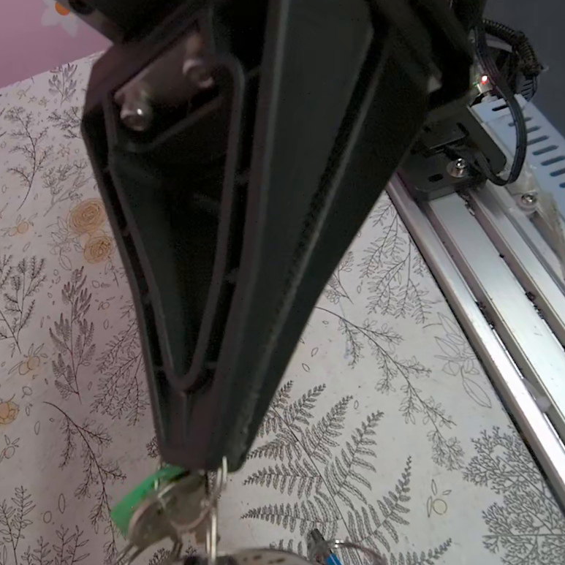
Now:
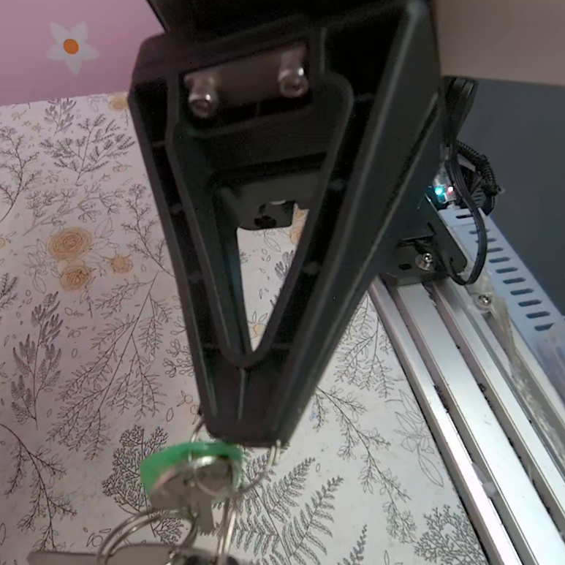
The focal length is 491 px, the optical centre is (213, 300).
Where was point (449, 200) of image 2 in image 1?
[484, 92]
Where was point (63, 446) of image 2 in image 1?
[107, 415]
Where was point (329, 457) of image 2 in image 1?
[367, 393]
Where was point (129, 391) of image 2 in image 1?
hidden
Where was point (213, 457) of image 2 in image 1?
moved
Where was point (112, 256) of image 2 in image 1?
hidden
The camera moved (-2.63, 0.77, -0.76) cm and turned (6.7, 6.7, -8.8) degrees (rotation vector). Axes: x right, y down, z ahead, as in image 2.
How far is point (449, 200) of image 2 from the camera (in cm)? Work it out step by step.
Match in image 1: (484, 92)
Lens distortion: small, but non-square pixels can throw off triangulation
Depth by eye ≈ 45.8 cm
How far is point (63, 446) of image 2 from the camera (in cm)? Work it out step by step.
Match in image 1: (107, 415)
Lens distortion: small, but non-square pixels can throw off triangulation
Depth by eye ≈ 32.8 cm
